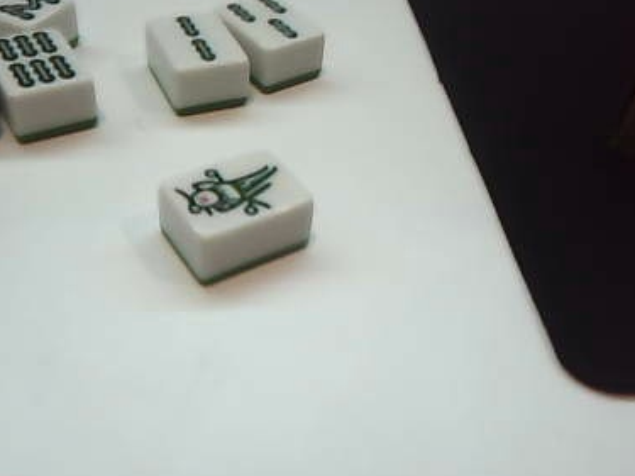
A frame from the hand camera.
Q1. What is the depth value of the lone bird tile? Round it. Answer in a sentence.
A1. Seen from the camera, the lone bird tile lies at a depth of 24 cm.

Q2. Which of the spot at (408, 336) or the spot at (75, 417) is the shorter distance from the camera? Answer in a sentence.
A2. Between the spot at (408, 336) and the spot at (75, 417), the one more in the foreground is the spot at (75, 417).

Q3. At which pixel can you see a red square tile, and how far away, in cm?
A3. I can't tell, because I don't see any red square tile.

